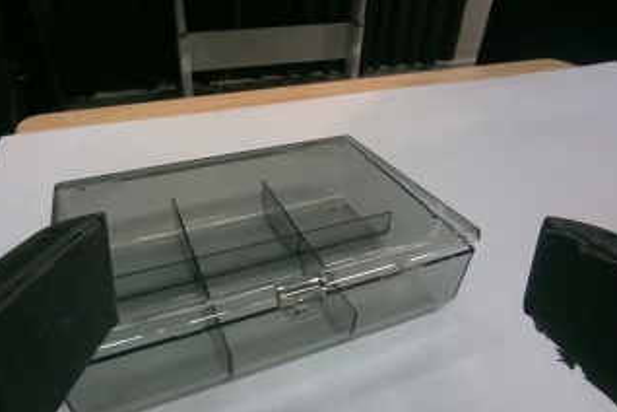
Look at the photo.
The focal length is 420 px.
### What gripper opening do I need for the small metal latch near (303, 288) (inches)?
0.6 inches

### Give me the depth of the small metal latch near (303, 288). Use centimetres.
17.2 centimetres

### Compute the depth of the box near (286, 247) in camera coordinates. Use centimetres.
24.2 centimetres

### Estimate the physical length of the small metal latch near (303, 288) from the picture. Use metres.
0.022 metres

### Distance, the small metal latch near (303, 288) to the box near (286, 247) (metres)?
0.071 metres

